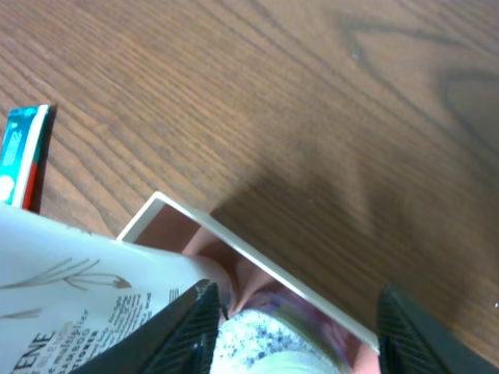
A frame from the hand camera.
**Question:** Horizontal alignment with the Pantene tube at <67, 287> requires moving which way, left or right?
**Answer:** left

